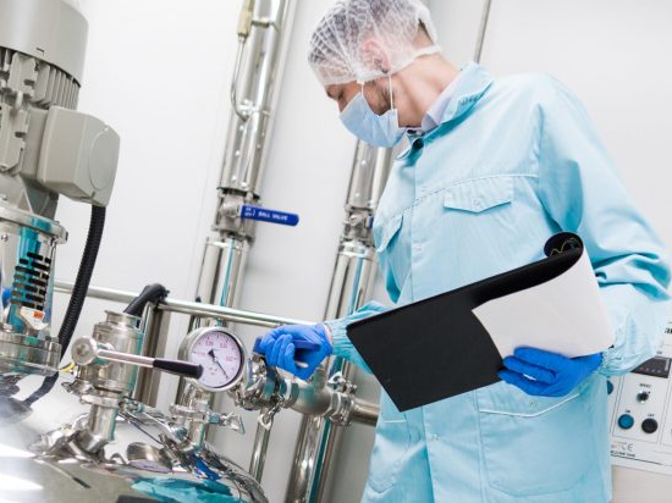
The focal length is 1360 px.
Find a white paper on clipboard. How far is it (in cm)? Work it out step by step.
Location: (552, 315)
Edge pixels: (483, 325), (605, 309)
Size in pixels = sqrt((605 - 483)**2 + (325 - 309)**2) = 123 px
True size ~ 16.6 cm
Depth = focal length * true size / size in pixels = 1360 * 16.6 / 123 = 183.5 cm
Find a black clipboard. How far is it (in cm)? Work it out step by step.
Location: (450, 332)
Edge pixels: (376, 379), (582, 247)
Size in pixels = sqrt((582 - 376)**2 + (379 - 247)**2) = 245 px
True size ~ 34.4 cm
Depth = focal length * true size / size in pixels = 1360 * 34.4 / 245 = 191.0 cm
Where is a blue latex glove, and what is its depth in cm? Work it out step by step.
Location: (546, 371)
Edge pixels: (499, 372), (600, 364)
Size in pixels = sqrt((600 - 499)**2 + (372 - 364)**2) = 101 px
True size ~ 14.5 cm
Depth = focal length * true size / size in pixels = 1360 * 14.5 / 101 = 195.2 cm
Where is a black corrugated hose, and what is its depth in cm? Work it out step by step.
Location: (77, 296)
Edge pixels: (36, 401), (104, 208)
Size in pixels = sqrt((104 - 36)**2 + (401 - 208)**2) = 205 px
True size ~ 35.9 cm
Depth = focal length * true size / size in pixels = 1360 * 35.9 / 205 = 238.2 cm
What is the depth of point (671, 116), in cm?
333.4
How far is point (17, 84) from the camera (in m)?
2.179
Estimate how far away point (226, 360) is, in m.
2.330
